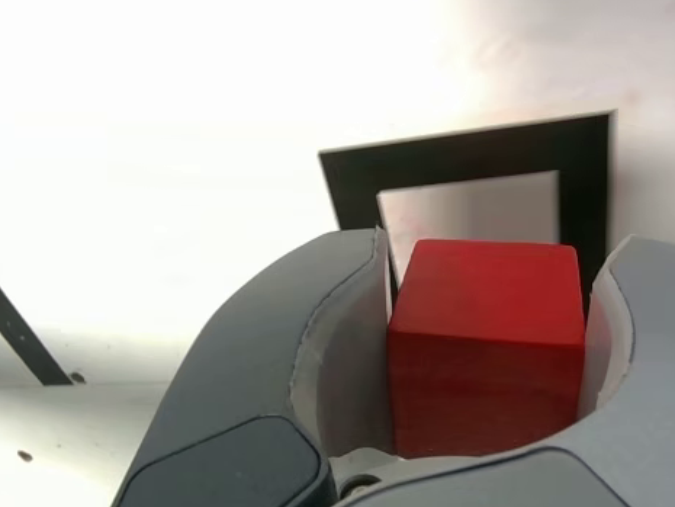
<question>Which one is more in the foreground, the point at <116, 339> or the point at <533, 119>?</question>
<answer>the point at <533, 119></answer>
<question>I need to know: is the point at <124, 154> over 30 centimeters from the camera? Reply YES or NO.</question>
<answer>NO</answer>
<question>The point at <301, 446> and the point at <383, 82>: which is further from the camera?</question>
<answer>the point at <383, 82></answer>
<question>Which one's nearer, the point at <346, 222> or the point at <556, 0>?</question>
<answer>the point at <556, 0></answer>
